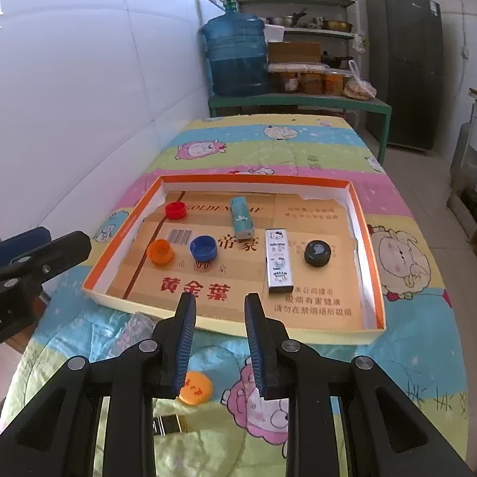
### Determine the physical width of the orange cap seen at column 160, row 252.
0.030 metres

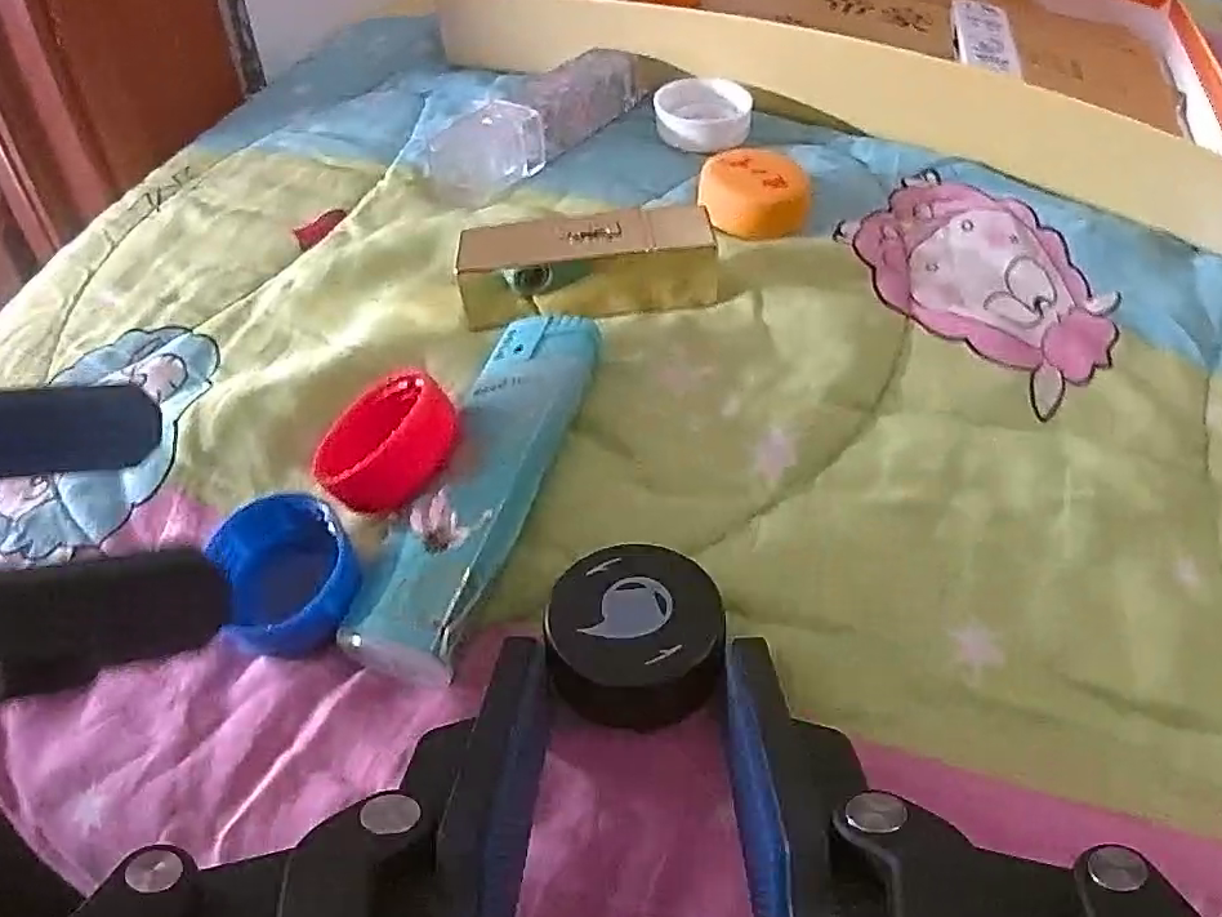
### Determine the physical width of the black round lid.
0.028 metres

